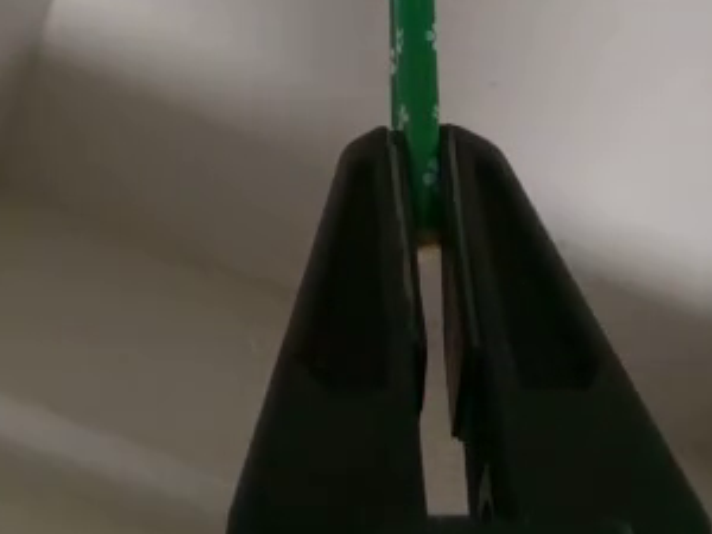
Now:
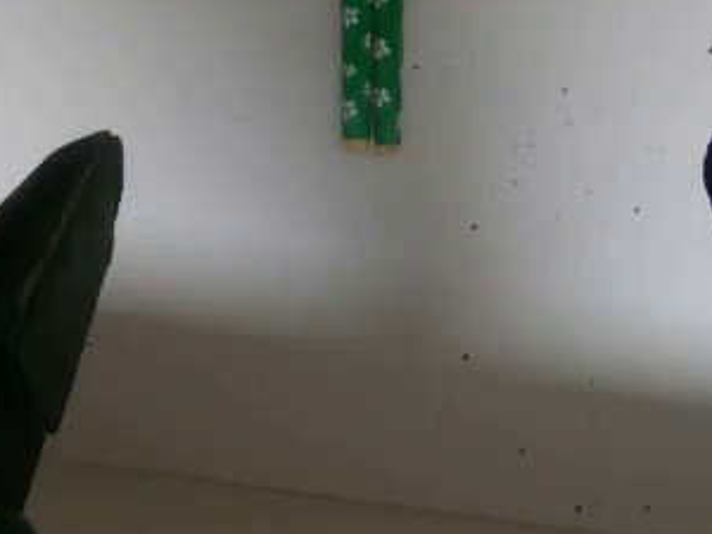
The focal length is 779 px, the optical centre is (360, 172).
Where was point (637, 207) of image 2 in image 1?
[488, 78]
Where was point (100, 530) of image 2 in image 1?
[74, 241]
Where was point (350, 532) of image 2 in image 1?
[252, 293]
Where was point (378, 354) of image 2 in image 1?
[297, 159]
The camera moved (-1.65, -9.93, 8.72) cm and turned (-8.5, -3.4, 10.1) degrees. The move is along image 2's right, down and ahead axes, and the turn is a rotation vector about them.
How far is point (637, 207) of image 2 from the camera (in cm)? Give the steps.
In image 1: (488, 78)
Lens distortion: small
Corrected for the turn = (488, 78) rotated by (8.5, 3.4, -10.1) degrees = (511, -70)
Shift in y = -70 − 207 = -277 px
Pixels from centre = -70 − 172 = -242 px
Depth = (focal length × move down − pixels from centre × move ahead) ÷ shift = (779 × (-9.93) − (-242) × 8.72) ÷ (-277) = (-7735.47 − (-2110.24)) ÷ (-277) = -5625.23 ÷ (-277) = 20.3 cm
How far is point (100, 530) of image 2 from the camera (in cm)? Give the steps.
In image 1: (74, 241)
Lens distortion: small
Corrected for the turn = (74, 241) rotated by (8.5, 3.4, -10.1) degrees = (133, 169)
Shift in y = 169 − 530 = -361 px
Pixels from centre = 169 − 172 = -3 px
Depth = (focal length × move down − pixels from centre × move ahead) ÷ shift = (779 × (-9.93) − (-3) × 8.72) ÷ (-361) = (-7735.47 − (-26.16)) ÷ (-361) = -7709.31 ÷ (-361) = 21.4 cm
